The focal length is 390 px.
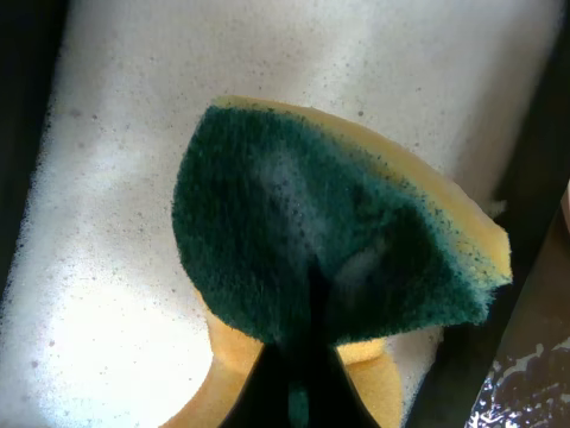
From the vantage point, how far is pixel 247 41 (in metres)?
0.147

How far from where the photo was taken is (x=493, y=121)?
0.149 m

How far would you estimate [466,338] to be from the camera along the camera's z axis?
0.528 ft

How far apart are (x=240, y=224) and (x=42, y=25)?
0.119 metres

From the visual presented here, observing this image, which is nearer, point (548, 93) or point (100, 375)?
point (548, 93)

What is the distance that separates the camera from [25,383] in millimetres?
168

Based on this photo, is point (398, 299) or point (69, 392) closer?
point (398, 299)

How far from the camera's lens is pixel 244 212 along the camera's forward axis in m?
0.085

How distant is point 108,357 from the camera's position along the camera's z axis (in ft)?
0.543

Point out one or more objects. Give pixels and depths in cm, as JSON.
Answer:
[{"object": "sponge", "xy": [325, 238], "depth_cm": 8.4}]

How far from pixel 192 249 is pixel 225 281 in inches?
0.40

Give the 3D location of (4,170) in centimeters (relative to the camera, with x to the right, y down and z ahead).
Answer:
(-10.4, -1.6, 14.7)

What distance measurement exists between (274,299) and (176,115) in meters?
0.097

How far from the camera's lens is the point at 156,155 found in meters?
0.154

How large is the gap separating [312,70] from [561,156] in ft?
0.343

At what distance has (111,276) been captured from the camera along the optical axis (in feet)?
0.526

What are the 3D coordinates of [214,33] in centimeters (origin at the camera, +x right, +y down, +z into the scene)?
(-2.7, -6.8, 14.7)

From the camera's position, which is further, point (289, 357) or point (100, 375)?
point (100, 375)
